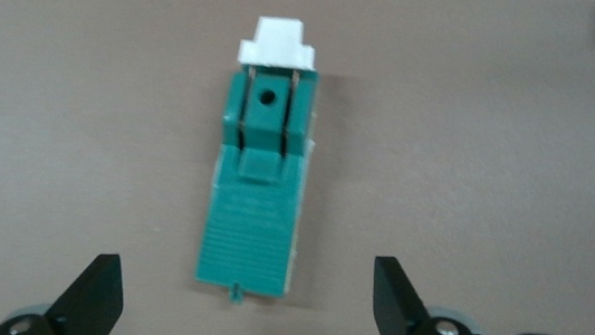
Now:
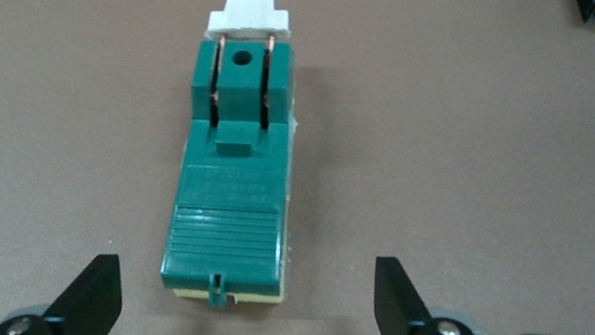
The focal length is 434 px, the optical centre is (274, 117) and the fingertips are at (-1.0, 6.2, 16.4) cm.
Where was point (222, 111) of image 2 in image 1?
[248, 139]
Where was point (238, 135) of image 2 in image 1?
[260, 163]
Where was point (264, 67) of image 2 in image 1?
[286, 104]
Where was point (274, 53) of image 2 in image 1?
[296, 93]
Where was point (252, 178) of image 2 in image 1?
[269, 205]
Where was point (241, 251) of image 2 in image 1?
[256, 268]
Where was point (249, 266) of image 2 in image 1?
[262, 280]
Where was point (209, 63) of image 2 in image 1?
[239, 93]
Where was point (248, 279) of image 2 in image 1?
[260, 290]
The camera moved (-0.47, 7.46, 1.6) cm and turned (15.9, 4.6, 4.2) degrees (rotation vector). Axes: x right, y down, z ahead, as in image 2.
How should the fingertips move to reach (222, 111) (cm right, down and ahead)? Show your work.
Same point in image 1: (248, 139)
Lens distortion: small
With the camera's turn undone = (248, 139) rotated by (-15.9, -4.6, -4.2) degrees = (217, 269)
Parallax in y = 269 - 111 = 158 px
Pixels from centre = 269 - 117 = 152 px
Depth = (focal length × move down - pixels from centre × move ahead) / parallax = (434 × 7.46 - 152 × 1.6) / 158 = (3237.64 - 243.2) / 158 = 2994.44 / 158 = 19.0 cm
Right of the camera = (x - centre x) × depth / focal length = (222 - 274) × 19.0 / 434 = -2.3 cm
Down from the camera = (y - centre y) × depth / focal length = (111 - 117) × 19.0 / 434 = -0.3 cm
Offset = (right, down, depth) - fingertips = (-2.3, -0.3, 19.0) - (-1.0, 6.2, 16.4) = (-1.3, -6.5, 2.6) cm
Between the fingers? no
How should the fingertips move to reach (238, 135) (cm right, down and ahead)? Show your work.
Same point in image 1: (260, 163)
Lens distortion: small
With the camera's turn undone = (260, 163) rotated by (-15.9, -4.6, -4.2) degrees = (231, 295)
Parallax in y = 295 - 135 = 160 px
Pixels from centre = 295 - 117 = 178 px
Depth = (focal length × move down - pixels from centre × move ahead) / parallax = (434 × 7.46 - 178 × 1.6) / 160 = (3237.64 - 284.8) / 160 = 2952.84 / 160 = 18.5 cm
Right of the camera = (x - centre x) × depth / focal length = (238 - 274) × 18.5 / 434 = -1.5 cm
Down from the camera = (y - centre y) × depth / focal length = (135 - 117) × 18.5 / 434 = 0.8 cm
Offset = (right, down, depth) - fingertips = (-1.5, 0.8, 18.5) - (-1.0, 6.2, 16.4) = (-0.5, -5.4, 2.1) cm
Between the fingers? no
